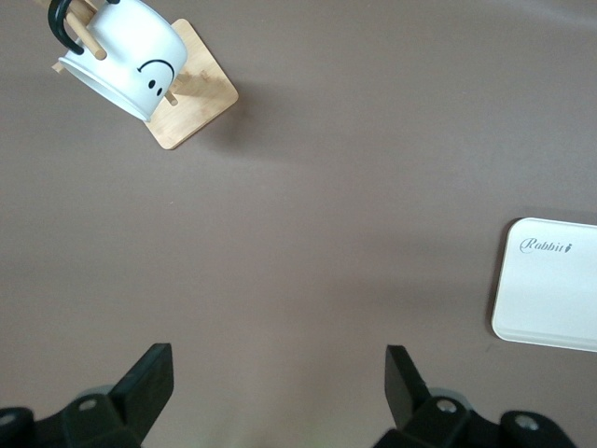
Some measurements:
Along the tool's pointing axis, how far past the tip is the white cup at column 145, row 50? ~19.9 centimeters.
Along the tool's pointing axis, how far past the tip is the black loop handle at column 54, row 16? ~15.9 centimeters.
From the hand camera, give the white cup at column 145, row 50's vertical offset from the gripper centerline. 21.6 centimeters up.
Does the end effector need a leftward or rightward shift to align with the black loop handle at column 54, row 16? Left.
How far must the arm move sideways so the gripper is aligned with the white cup at column 145, row 50? 13.9 centimeters to the left.
